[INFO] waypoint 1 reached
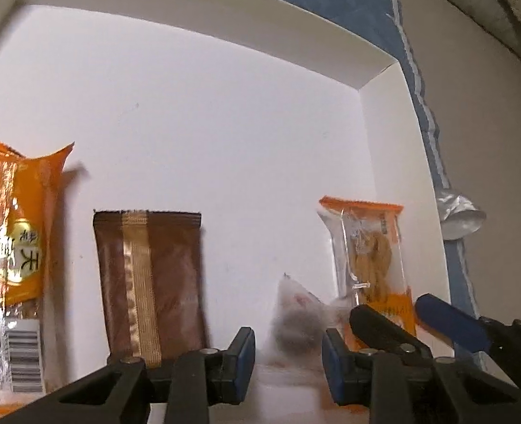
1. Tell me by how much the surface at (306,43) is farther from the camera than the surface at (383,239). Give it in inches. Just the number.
1.7
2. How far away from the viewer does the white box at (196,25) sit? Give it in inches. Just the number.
9.6
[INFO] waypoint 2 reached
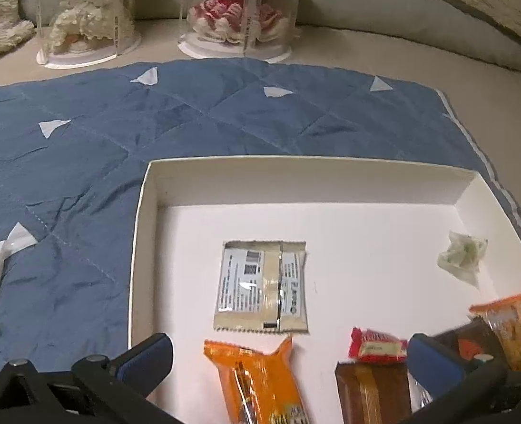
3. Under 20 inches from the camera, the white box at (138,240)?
yes
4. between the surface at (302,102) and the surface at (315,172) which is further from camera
surface at (302,102)
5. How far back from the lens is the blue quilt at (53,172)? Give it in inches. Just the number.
12.4
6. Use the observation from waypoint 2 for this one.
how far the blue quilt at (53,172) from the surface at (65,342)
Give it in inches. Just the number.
7.0
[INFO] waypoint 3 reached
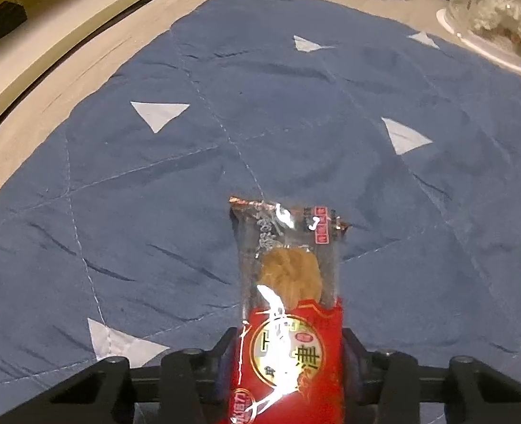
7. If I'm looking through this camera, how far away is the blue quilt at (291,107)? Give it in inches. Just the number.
10.0
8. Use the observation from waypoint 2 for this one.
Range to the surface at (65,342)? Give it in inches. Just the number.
8.6
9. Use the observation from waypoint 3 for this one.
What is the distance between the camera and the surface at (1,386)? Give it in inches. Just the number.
5.0
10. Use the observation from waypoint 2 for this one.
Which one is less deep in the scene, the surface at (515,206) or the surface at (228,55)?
surface at (515,206)
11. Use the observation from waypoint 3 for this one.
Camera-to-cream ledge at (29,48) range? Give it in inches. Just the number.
11.9
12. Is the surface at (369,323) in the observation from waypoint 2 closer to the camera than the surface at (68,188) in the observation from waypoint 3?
no
